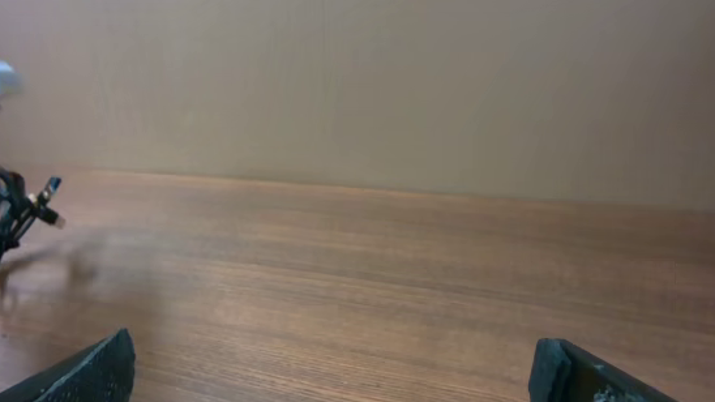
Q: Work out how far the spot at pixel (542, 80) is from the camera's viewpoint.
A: 544 millimetres
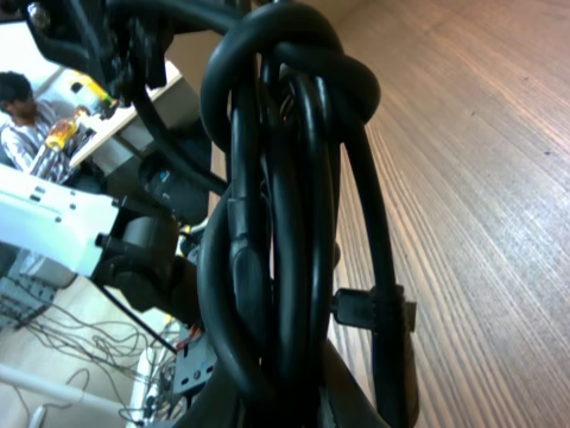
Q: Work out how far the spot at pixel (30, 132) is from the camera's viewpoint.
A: 2315 millimetres
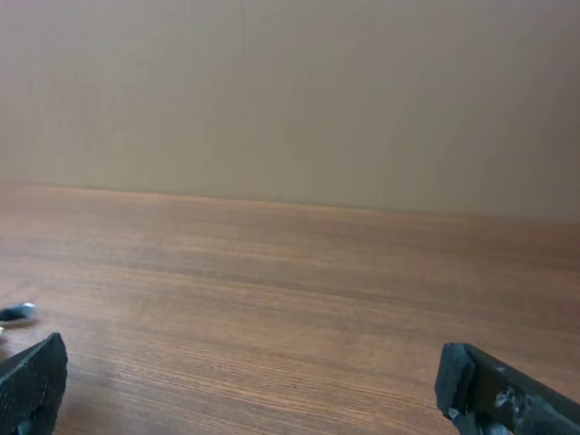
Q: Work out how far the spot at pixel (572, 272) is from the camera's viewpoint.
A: 469 millimetres
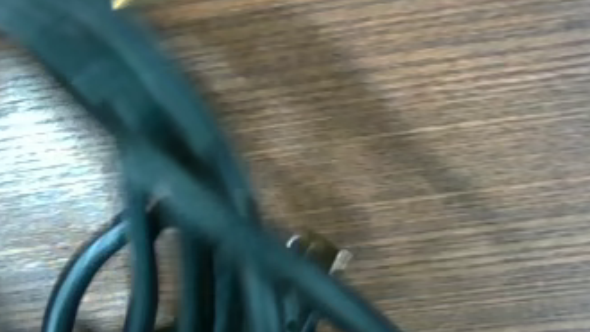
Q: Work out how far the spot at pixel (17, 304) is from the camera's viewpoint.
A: 137 millimetres
